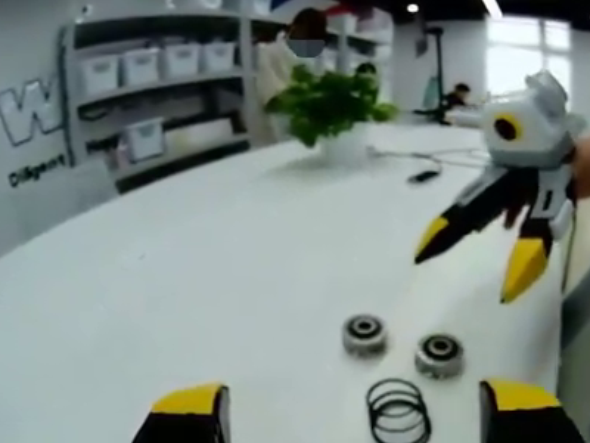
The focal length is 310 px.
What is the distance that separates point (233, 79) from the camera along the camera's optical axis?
265.4cm

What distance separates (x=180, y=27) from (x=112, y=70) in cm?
79.8

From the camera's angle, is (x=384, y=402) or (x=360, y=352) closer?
(x=384, y=402)

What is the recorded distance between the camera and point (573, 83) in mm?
3070

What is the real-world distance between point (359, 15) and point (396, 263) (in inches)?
175.57

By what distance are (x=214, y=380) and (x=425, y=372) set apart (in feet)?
0.604

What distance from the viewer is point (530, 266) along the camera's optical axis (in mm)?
166

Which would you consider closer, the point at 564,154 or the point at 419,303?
the point at 564,154

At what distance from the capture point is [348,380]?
0.233 metres

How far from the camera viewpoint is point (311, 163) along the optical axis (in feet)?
3.328

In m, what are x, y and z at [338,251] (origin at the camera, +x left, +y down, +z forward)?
(-0.061, 0.043, 0.440)

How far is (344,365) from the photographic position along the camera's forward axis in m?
0.249

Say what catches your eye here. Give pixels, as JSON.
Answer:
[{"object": "rings", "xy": [398, 412]}]

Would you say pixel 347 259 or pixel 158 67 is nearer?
pixel 347 259

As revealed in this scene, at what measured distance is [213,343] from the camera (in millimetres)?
297

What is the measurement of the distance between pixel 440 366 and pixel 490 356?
59mm

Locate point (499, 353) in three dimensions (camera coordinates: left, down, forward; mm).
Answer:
(-179, 118, 218)

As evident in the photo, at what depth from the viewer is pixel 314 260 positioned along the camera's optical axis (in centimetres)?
42.8
